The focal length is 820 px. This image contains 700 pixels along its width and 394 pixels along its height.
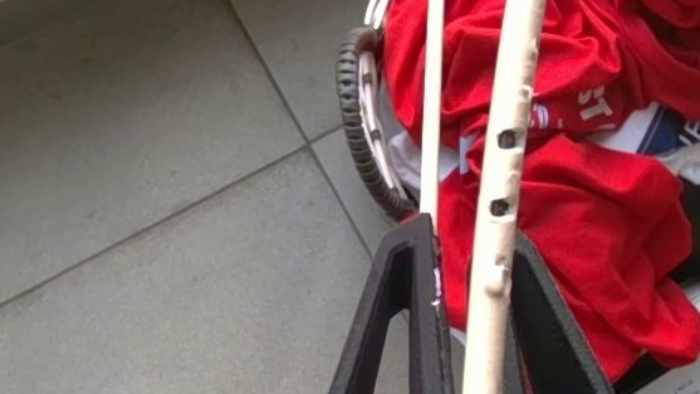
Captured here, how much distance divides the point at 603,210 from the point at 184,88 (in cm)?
51.9

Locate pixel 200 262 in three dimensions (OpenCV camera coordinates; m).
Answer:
(-0.156, 0.068, 0.864)

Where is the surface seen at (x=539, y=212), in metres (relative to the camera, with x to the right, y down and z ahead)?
(0.117, 0.009, 0.510)

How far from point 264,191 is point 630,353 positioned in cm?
46.1

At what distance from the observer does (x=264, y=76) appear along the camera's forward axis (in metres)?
0.906

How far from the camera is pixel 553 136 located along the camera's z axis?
518mm

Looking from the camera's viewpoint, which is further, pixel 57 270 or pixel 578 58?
pixel 57 270

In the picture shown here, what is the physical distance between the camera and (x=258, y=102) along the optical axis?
0.901 meters

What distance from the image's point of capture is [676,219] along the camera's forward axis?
0.555m

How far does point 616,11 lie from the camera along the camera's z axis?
0.527 meters

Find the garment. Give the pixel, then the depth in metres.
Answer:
[581,66], 0.508 metres

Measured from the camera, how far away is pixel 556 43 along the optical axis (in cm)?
52.4

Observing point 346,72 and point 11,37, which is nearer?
point 346,72

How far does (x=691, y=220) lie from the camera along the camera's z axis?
586 millimetres

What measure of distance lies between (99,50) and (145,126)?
9.1cm

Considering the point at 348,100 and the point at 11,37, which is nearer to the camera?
the point at 348,100

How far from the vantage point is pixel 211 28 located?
0.908 m

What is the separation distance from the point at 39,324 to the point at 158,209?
16.5 centimetres
